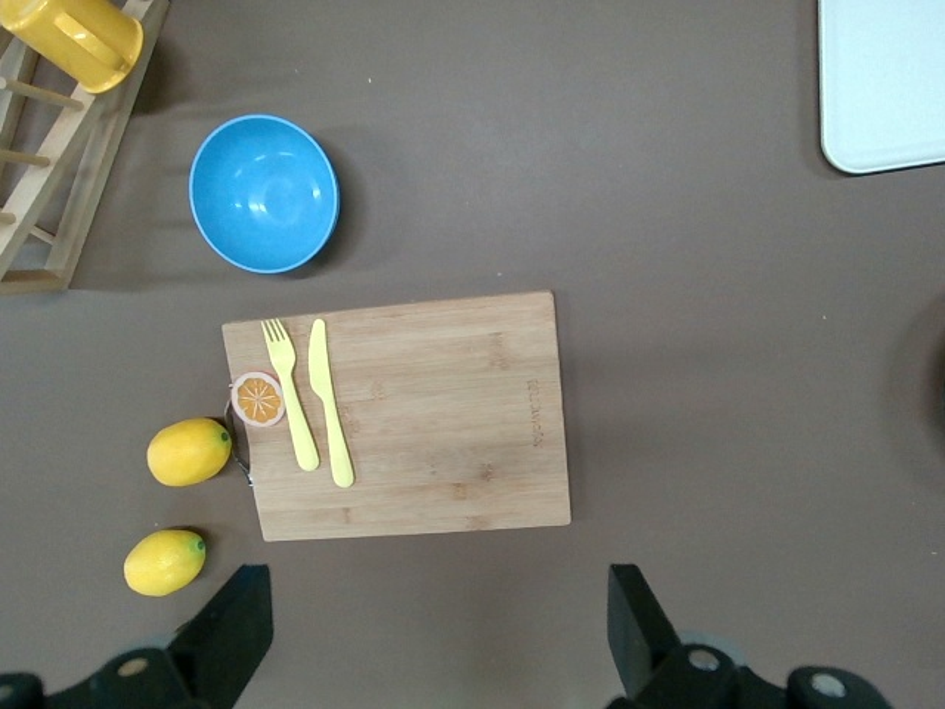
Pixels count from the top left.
how wide is the cutting board, more than 300 mm?
[1] No [2] Yes
Answer: 1
Quick question, how long is the cutting board?
[1] 180 mm [2] 645 mm [3] 340 mm [4] 95 mm
Answer: 3
What distance separates the cutting board from the camera?
[1] 977 mm [2] 576 mm
Answer: 2
